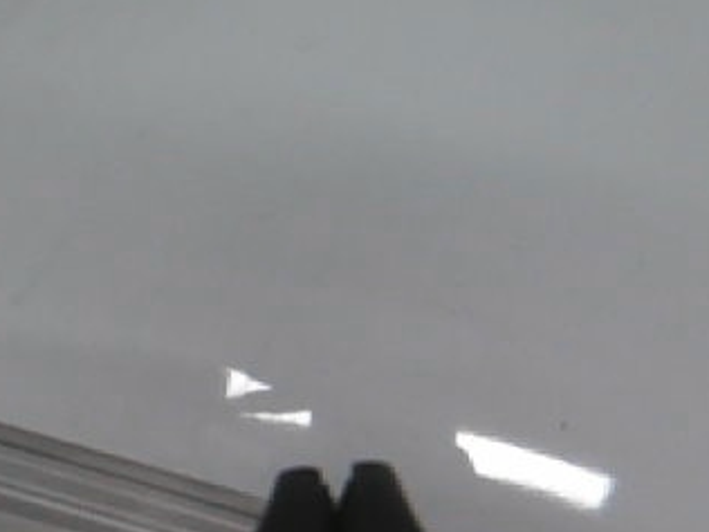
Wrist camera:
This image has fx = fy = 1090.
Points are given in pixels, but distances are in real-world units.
the spot at (328, 436) → the spot at (34, 50) length - 3in
the spot at (584, 28) → the spot at (39, 263) length - 3in
depth at the spot at (584, 28) - 6in
